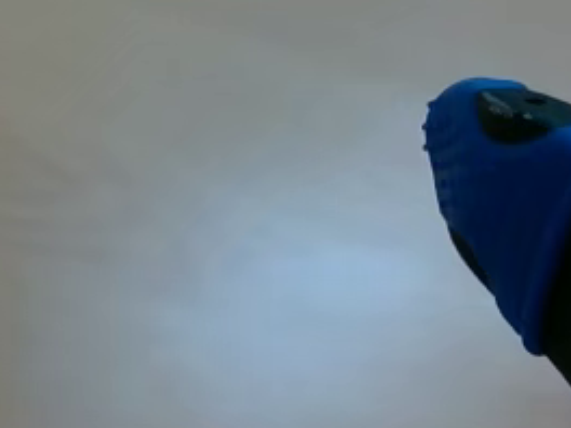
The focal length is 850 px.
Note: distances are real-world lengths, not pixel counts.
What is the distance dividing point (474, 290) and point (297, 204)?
0.067 metres

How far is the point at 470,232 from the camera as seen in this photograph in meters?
0.111

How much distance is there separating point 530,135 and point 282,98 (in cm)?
24.4

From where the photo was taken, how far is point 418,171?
33.2 cm

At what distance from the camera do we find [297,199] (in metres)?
0.313

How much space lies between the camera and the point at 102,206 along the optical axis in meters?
0.293

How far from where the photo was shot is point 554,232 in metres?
0.095

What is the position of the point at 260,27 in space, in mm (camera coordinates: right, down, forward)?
(-10, -79, 354)

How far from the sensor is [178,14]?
34.9cm

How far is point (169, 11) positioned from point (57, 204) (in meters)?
0.105

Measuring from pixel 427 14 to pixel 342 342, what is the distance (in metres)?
0.166

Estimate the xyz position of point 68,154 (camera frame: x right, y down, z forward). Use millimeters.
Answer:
(-79, -21, 302)

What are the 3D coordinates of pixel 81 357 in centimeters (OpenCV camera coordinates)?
(-6.4, 4.4, 26.5)

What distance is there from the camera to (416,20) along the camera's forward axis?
0.376 m

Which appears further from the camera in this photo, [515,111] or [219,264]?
[219,264]

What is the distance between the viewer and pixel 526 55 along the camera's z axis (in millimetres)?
378

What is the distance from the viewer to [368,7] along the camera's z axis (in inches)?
14.74

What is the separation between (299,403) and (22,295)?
0.093m

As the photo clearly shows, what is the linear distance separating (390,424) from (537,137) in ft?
0.639
